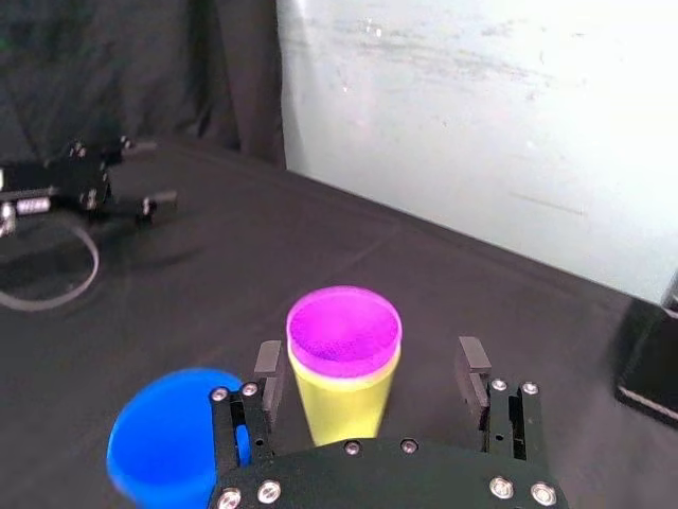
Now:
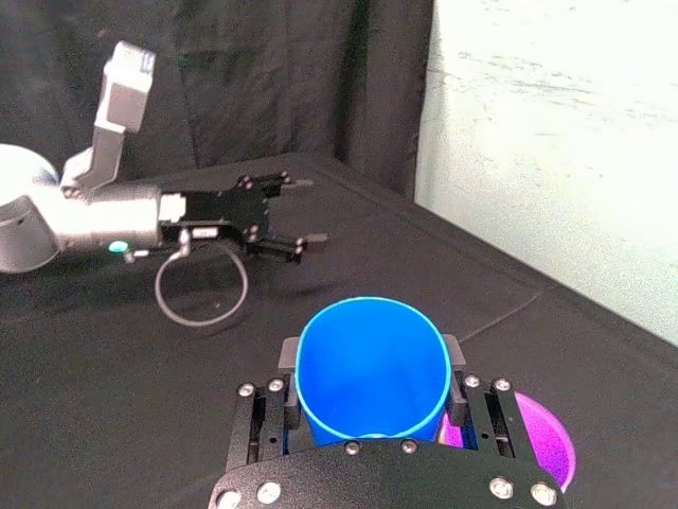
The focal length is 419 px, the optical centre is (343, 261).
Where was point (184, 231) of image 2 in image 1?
[7, 205]
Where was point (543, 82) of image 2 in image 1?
[384, 42]
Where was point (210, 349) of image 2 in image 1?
[63, 331]
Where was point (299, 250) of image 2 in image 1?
[146, 211]
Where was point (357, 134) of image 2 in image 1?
[217, 109]
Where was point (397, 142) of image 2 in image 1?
[259, 113]
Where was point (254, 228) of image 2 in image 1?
[92, 193]
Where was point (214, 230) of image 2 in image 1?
[44, 201]
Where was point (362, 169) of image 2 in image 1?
[229, 144]
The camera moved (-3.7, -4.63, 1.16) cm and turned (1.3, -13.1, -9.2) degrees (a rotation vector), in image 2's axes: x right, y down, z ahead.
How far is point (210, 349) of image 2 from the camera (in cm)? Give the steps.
Match in image 1: (63, 331)
Lens distortion: small
With the camera's turn undone = (63, 331) rotated by (-1.3, 13.1, 9.2) degrees = (177, 299)
Parallax in y = 299 - 349 = -50 px
Pixels from centre = 299 - 261 = 38 px
Depth = (focal length * move down - pixels from centre * move ahead) / parallax = (419 * (-4.63) - 38 * 1.16) / (-50) = (-1939.97 - 44.08) / (-50) = -1984.05 / (-50) = 39.7 cm
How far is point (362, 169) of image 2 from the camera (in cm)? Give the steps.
Match in image 1: (229, 144)
Lens distortion: small
With the camera's turn undone = (229, 144) rotated by (-1.3, 13.1, 9.2) degrees = (346, 149)
Parallax in y = 149 - 169 = -20 px
Pixels from centre = 149 - 261 = -112 px
Depth = (focal length * move down - pixels from centre * move ahead) / parallax = (419 * (-4.63) - (-112) * 1.16) / (-20) = (-1939.97 - (-129.92)) / (-20) = -1810.05 / (-20) = 90.5 cm
